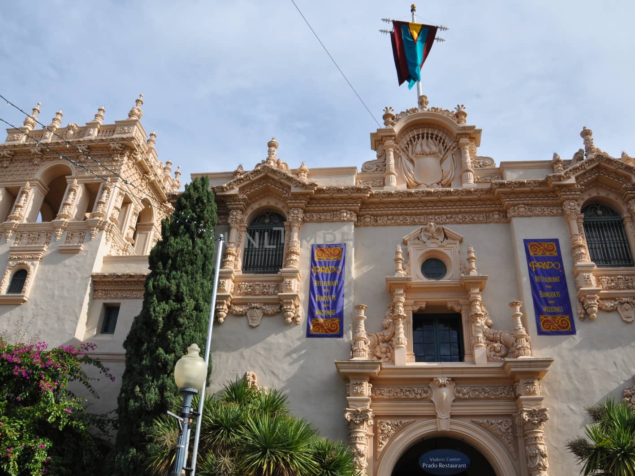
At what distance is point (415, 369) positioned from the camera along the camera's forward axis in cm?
1593

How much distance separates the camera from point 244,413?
12.9 m

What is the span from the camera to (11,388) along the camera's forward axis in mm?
15990

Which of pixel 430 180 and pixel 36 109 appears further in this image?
pixel 36 109

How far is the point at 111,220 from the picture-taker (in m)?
22.0

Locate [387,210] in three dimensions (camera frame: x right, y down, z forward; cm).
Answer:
(245, -97, 1946)

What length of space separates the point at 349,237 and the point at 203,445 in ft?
28.3

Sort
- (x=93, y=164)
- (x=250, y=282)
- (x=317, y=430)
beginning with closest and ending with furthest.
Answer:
(x=317, y=430), (x=250, y=282), (x=93, y=164)

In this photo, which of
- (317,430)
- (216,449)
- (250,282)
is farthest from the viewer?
(250,282)

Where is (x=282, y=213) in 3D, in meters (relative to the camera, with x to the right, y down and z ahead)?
(-1.22, -0.88, 19.94)

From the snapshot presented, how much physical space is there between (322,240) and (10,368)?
10.0m

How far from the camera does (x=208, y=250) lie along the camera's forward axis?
1768cm

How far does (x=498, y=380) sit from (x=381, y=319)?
3876mm

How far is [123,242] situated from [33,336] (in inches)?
222

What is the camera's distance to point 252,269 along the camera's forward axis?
19115 mm

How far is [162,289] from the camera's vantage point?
16338 millimetres

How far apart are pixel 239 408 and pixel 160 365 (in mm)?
2831

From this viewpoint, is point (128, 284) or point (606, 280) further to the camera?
point (128, 284)

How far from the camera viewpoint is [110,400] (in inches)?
714

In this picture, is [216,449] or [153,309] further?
[153,309]

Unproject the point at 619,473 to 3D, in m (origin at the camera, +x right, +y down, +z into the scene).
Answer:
(5.89, 4.60, 10.83)

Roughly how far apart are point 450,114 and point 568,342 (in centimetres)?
921

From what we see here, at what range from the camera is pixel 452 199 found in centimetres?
1912
